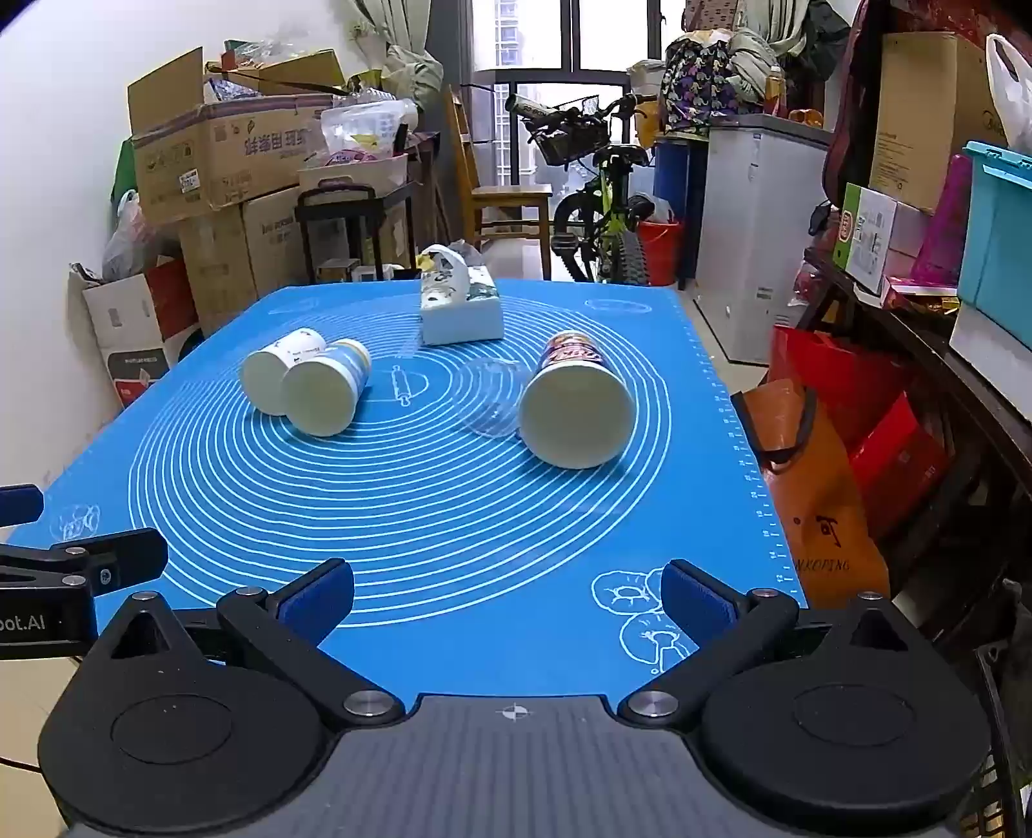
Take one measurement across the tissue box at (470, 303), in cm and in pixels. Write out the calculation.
Physical size ≈ 8.4 cm
Edge pixels: (420, 309), (499, 301)
Size in the image = √((499 - 420)² + (309 - 301)²) = 79 px
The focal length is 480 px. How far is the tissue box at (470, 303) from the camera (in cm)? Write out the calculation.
Depth = focal length · physical size / size in the image = 480 · 8.4 / 79 = 51.0 cm
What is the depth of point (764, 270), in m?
1.213
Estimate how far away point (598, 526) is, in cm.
29.7
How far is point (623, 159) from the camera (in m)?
0.878
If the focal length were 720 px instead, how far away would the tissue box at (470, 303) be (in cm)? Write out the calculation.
Depth = focal length · physical size / size in the image = 720 · 8.4 / 79 = 76.6 cm
